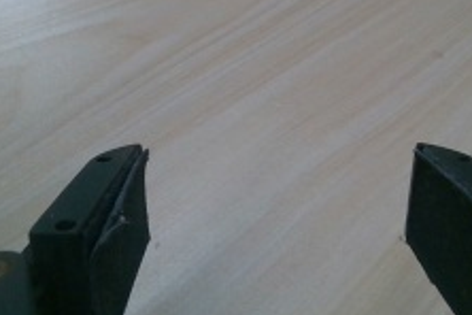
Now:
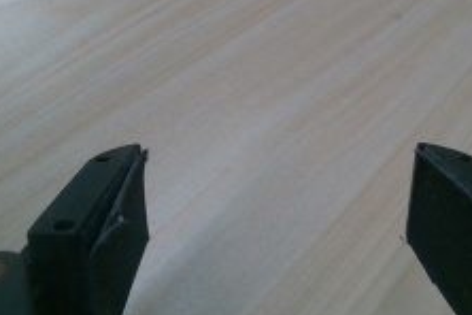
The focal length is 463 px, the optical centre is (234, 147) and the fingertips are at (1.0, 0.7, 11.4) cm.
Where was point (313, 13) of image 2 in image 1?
[359, 49]
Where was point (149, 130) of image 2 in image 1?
[207, 157]
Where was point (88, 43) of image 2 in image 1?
[151, 70]
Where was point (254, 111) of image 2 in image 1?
[306, 142]
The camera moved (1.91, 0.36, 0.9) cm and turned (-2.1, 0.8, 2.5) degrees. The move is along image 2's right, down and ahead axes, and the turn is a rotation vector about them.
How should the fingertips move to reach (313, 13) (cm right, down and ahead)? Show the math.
In image 1: (359, 49)
Lens distortion: small
With the camera's turn undone = (359, 49) rotated by (2.1, -0.8, -2.5) degrees = (348, 26)
Disparity in x = 348 - 313 = 35 px
Pixels from centre = 348 - 234 = 114 px
Depth = (focal length * move right - pixels from centre * move ahead) / disparity = (463 * 1.91 - 114 * 0.9) / 35 = (884.33 - 102.6) / 35 = 781.73 / 35 = 22.3 cm
Right of the camera = (x - centre x) * depth / focal length = (313 - 234) * 22.3 / 463 = 3.8 cm
Down from the camera = (y - centre y) * depth / focal length = (13 - 147) * 22.3 / 463 = -6.5 cm
From the fingertips = (right, down, depth) - fingertips = (3.8, -6.5, 22.3) - (1.0, 0.7, 11.4) = (2.8, -7.2, 10.9) cm
Would the fingertips close on that exact spot? no
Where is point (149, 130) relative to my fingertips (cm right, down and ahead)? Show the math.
In image 1: (207, 157)
Lens distortion: small
With the camera's turn undone = (207, 157) rotated by (2.1, -0.8, -2.5) degrees = (201, 141)
Disparity in x = 201 - 149 = 52 px
Pixels from centre = 201 - 234 = -33 px
Depth = (focal length * move right - pixels from centre * move ahead) / disparity = (463 * 1.91 - (-33) * 0.9) / 52 = (884.33 - (-29.7)) / 52 = 914.03 / 52 = 17.6 cm
Right of the camera = (x - centre x) * depth / focal length = (149 - 234) * 17.6 / 463 = -3.2 cm
Down from the camera = (y - centre y) * depth / focal length = (130 - 147) * 17.6 / 463 = -0.6 cm
From the fingertips = (right, down, depth) - fingertips = (-3.2, -0.6, 17.6) - (1.0, 0.7, 11.4) = (-4.2, -1.3, 6.2) cm
Would the fingertips close on that exact spot? no
